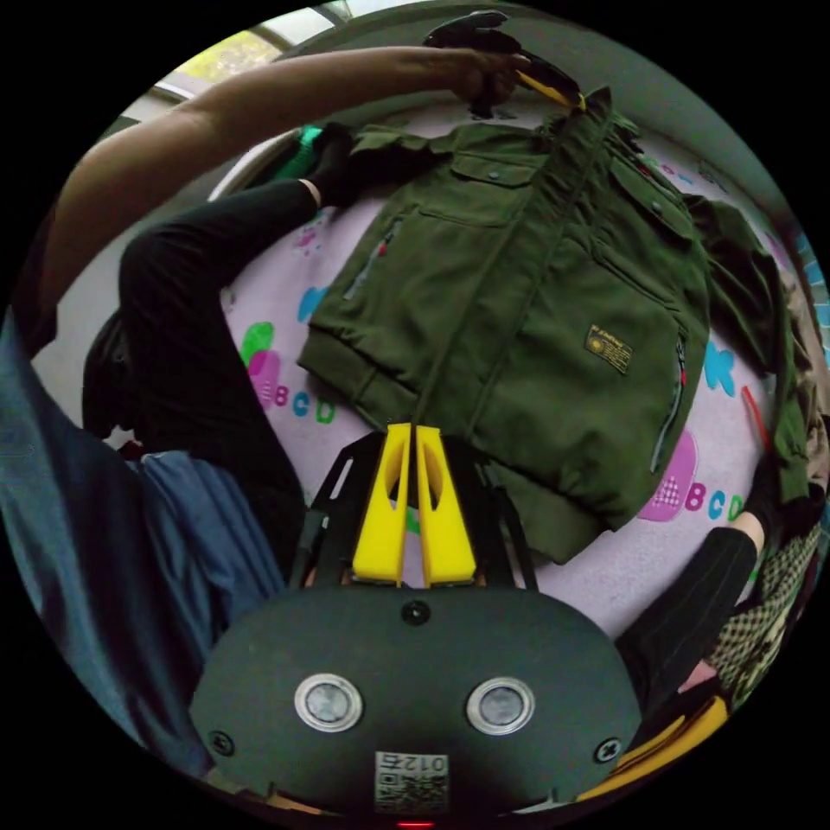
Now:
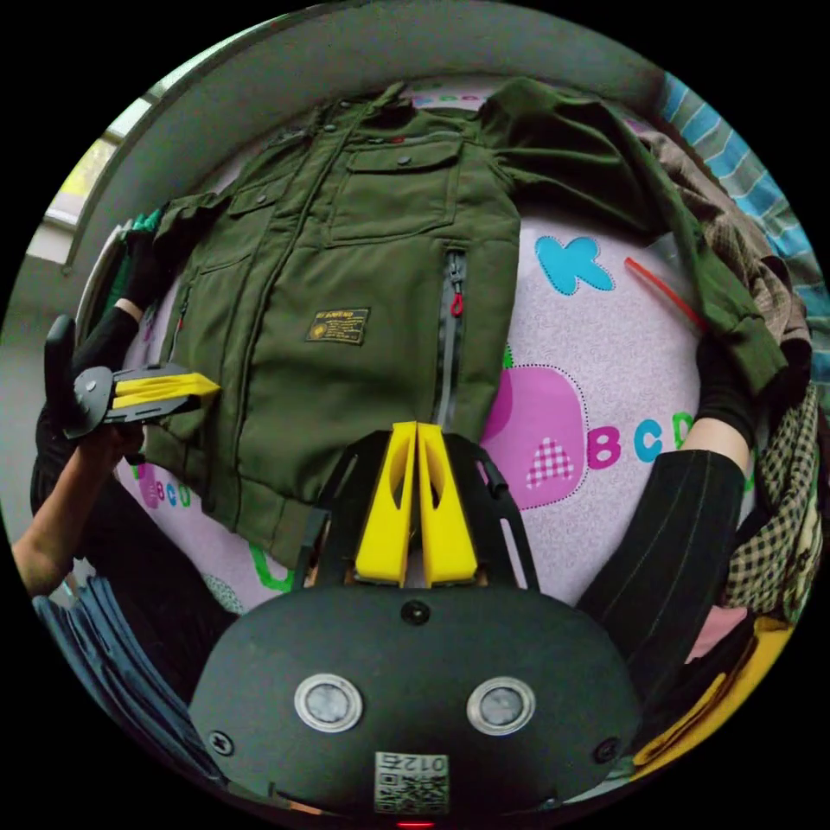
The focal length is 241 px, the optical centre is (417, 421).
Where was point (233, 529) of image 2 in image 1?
hidden
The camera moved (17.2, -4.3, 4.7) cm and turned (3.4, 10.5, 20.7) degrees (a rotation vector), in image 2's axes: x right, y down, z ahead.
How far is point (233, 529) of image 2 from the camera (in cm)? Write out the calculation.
Same point in image 1: hidden, so can't triangulate
Depth ≈ 19.8 cm
